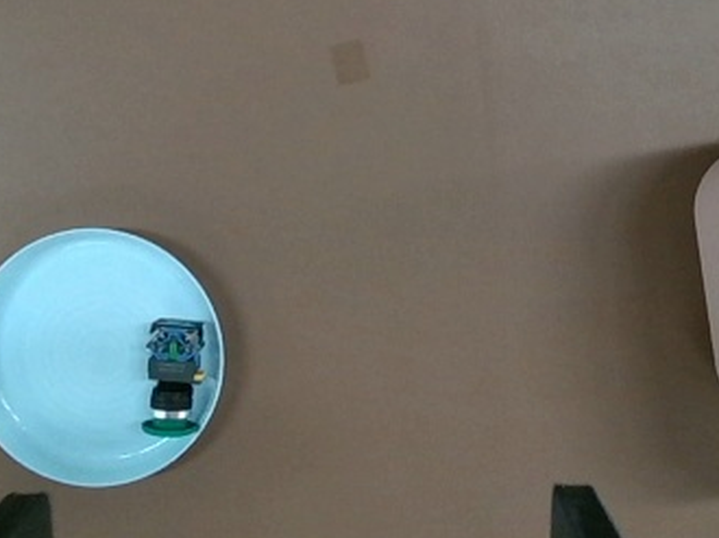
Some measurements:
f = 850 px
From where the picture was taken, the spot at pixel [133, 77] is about fifty-nine centimetres away.
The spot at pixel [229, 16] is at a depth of fifty-nine centimetres.
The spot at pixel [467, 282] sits sixty-one centimetres from the camera.
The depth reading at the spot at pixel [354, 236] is sixty-one centimetres.
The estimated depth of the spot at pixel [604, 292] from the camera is sixty-one centimetres.
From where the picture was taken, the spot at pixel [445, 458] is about sixty-three centimetres away.
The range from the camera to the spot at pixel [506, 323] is sixty-one centimetres.
